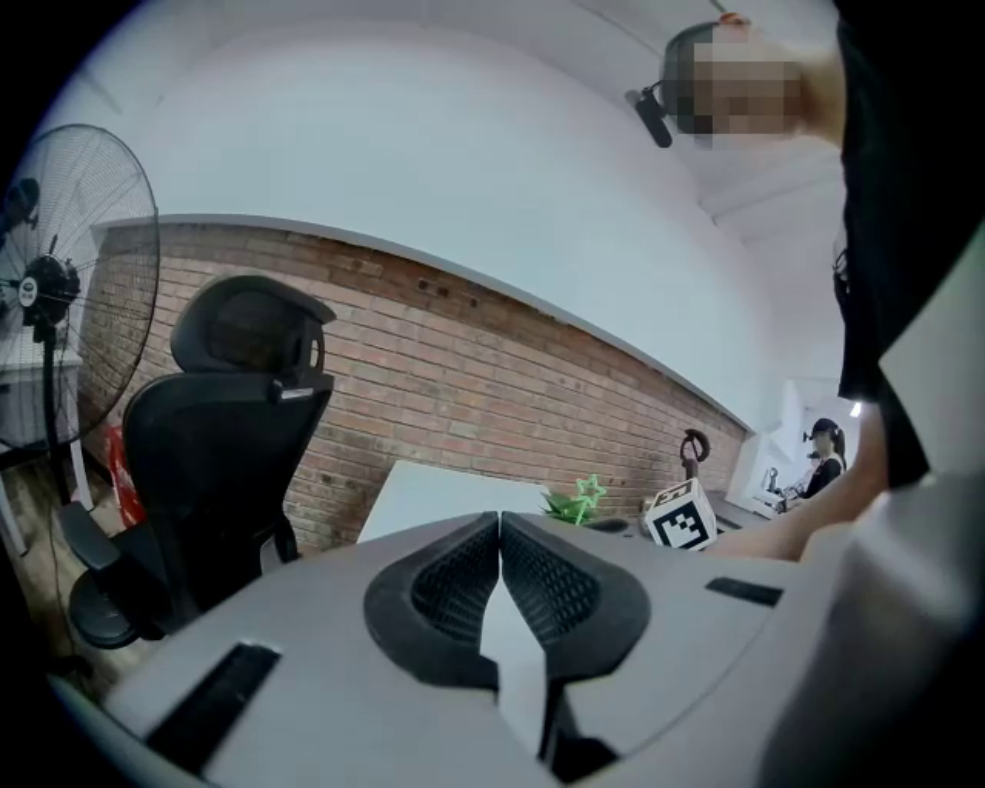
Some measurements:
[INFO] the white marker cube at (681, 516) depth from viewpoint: 20.2 centimetres
